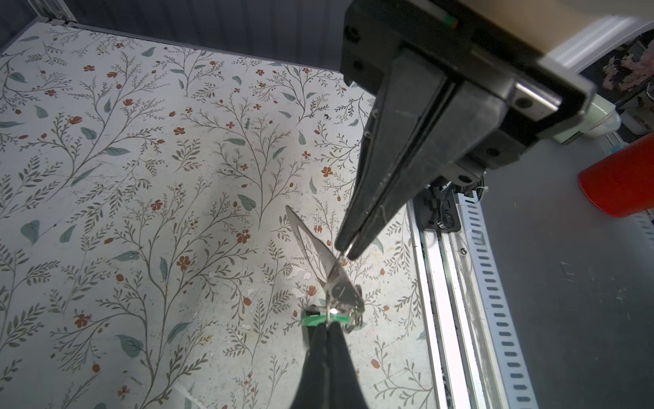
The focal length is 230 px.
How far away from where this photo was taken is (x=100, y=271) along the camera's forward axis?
10.74 inches

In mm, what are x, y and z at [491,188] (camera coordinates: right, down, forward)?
(304, -27, 425)

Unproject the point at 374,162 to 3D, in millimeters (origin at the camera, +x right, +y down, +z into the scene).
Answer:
(19, -16, 94)

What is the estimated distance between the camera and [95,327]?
24.9cm

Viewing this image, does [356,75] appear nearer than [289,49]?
Yes

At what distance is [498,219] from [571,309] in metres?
0.150

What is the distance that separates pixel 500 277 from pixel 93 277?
0.544 meters

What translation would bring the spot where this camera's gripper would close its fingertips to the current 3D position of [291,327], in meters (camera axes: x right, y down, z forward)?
(-0.043, 0.087, 0.184)

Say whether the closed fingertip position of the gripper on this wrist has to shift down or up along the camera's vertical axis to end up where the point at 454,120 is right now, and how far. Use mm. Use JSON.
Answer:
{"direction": "up", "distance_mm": 80}

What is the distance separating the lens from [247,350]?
0.260m

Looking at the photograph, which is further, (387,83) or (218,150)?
(218,150)

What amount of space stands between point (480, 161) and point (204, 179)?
13.68 inches

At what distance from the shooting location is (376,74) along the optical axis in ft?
0.385

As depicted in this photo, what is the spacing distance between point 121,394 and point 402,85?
35.0 centimetres

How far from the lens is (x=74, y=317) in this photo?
0.250 m

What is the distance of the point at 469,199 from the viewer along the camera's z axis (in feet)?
1.334

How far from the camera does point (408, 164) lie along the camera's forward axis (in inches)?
3.60

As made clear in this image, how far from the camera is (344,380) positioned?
65 mm

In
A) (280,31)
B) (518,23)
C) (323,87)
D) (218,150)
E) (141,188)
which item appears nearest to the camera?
(518,23)

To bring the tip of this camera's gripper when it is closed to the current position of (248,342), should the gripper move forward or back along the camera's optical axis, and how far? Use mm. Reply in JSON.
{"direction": "forward", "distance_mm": 170}

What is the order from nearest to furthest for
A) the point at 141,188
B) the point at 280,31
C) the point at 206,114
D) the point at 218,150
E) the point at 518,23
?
the point at 518,23
the point at 141,188
the point at 218,150
the point at 206,114
the point at 280,31

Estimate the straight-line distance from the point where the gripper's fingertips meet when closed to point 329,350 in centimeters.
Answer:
1.8

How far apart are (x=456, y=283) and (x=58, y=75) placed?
0.718 metres

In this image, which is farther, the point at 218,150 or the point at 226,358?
the point at 218,150

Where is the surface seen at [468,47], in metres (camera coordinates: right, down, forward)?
(0.053, -0.055, 0.086)

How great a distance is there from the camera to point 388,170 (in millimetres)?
93

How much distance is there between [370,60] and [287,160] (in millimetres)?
292
